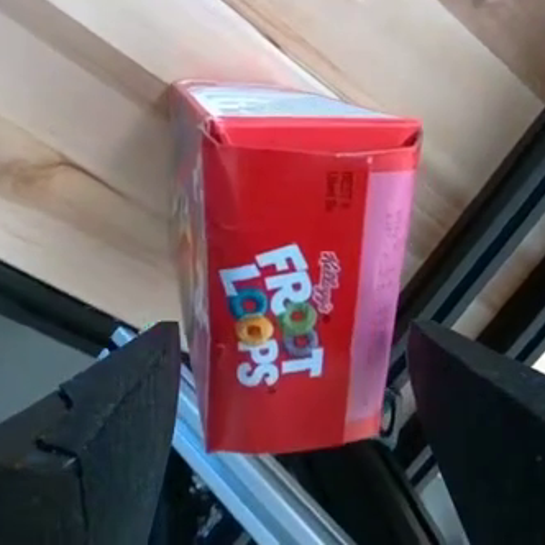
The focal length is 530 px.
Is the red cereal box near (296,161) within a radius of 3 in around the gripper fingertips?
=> yes
